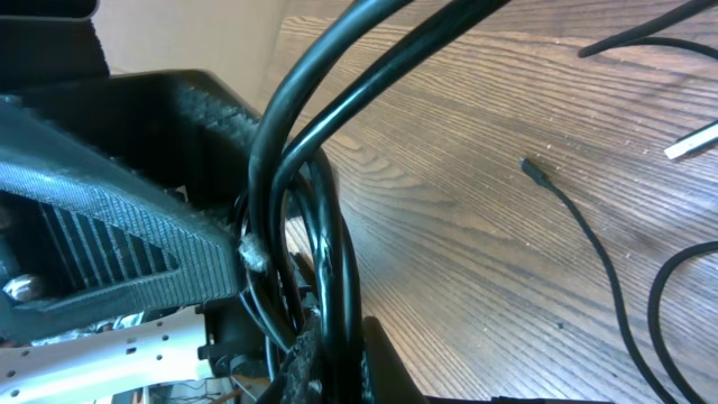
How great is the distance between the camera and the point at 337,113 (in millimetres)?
71

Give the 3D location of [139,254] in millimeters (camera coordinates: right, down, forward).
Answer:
(-51, 13, 85)

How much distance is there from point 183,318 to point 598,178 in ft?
1.279

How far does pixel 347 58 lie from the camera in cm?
56.0

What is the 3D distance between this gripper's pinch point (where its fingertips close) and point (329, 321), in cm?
2.2

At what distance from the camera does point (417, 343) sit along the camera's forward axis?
1.213 feet

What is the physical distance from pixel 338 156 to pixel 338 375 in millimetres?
486

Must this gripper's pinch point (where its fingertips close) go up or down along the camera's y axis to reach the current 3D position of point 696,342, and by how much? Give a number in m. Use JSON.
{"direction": "down", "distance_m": 0.047}

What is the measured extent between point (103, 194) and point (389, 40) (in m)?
0.463

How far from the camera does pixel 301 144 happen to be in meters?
0.077

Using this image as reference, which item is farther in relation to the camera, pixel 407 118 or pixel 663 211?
pixel 407 118

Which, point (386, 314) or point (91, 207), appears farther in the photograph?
point (386, 314)

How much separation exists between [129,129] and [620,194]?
287mm

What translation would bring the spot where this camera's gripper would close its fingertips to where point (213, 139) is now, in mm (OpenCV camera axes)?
(-52, -57, 39)

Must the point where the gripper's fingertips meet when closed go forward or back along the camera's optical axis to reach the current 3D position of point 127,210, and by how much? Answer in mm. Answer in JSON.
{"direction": "back", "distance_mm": 17}

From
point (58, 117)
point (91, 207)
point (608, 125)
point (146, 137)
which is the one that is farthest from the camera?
point (608, 125)

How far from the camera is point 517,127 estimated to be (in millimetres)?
316

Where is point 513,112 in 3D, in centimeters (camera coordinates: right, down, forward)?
(13.9, -7.7, 32.1)

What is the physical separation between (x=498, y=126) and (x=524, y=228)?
0.097 meters

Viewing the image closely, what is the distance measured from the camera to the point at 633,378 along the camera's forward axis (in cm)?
22.8

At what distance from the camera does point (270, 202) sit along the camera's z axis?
8.6 cm

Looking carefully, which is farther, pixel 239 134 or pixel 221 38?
pixel 221 38

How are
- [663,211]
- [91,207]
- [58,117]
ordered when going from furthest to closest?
1. [663,211]
2. [58,117]
3. [91,207]

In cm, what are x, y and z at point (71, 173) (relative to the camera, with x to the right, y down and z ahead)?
(-6.0, -0.6, 7.7)

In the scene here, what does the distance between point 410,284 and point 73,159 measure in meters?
0.348

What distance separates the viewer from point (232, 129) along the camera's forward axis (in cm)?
12.7

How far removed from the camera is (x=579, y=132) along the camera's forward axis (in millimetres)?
274
